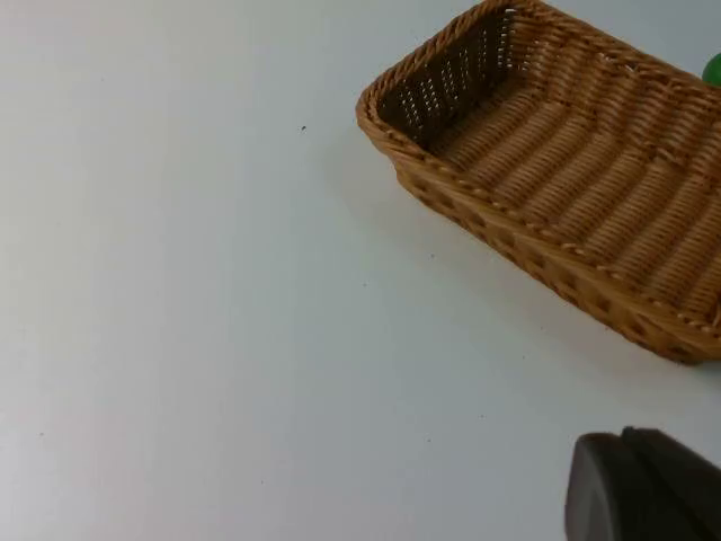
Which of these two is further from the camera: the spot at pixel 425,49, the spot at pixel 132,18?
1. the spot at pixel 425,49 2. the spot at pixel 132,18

2. the spot at pixel 132,18

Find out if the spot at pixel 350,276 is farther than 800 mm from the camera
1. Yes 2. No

2. No

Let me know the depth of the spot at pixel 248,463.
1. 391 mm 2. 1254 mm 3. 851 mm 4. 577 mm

1. 391 mm

